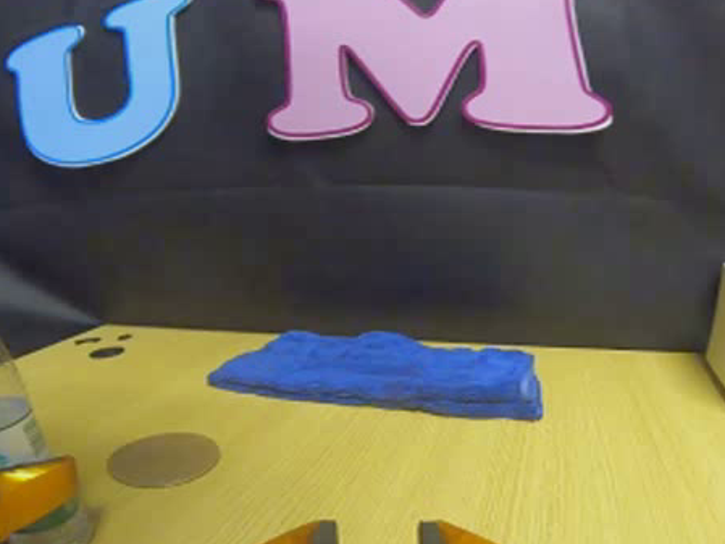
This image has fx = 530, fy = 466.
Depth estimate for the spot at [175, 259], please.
Approx. 69.8 centimeters
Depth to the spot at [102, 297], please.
Approx. 75.5 centimeters
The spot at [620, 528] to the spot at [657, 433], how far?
Approx. 16.5 centimeters
